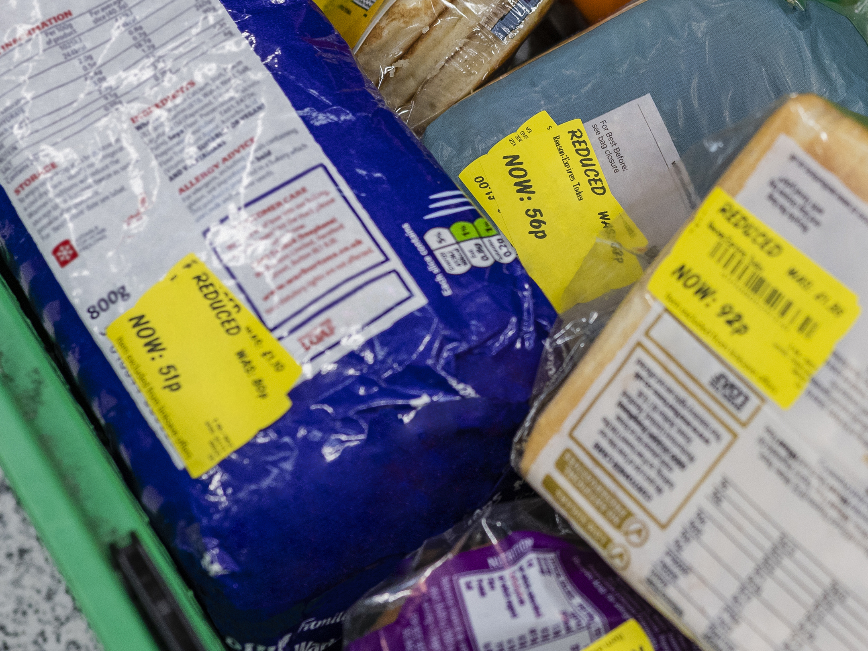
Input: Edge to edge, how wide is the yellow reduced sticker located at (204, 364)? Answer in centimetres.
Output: 4.9 cm
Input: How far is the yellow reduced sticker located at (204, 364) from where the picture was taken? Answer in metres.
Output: 0.649 m
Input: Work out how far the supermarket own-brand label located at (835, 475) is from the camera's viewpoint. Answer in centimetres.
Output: 59.8 cm
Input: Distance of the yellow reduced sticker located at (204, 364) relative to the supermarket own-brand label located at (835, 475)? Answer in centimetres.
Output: 22.3 cm
